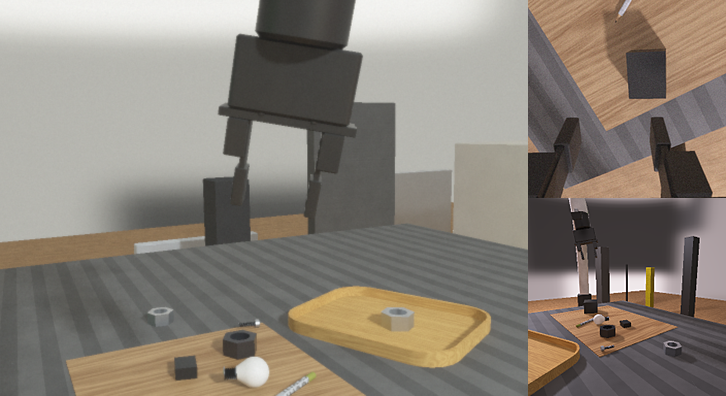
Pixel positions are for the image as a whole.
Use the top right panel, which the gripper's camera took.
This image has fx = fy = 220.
> Between the block at (646, 73) and the surface at (676, 85), what's the distance (centimetres)? Format: JSON
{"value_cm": 6.6}
> Between the surface at (541, 71) and the surface at (646, 145), what's the distance (centimetres)? Format: JSON
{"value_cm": 22.1}
> Between the surface at (580, 79) and the surface at (608, 87), what's the distance (centimetres)? Format: JSON
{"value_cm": 4.8}
> Between the surface at (644, 47) and the surface at (636, 136), what's the distance (centimetres)? Format: JSON
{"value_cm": 15.0}
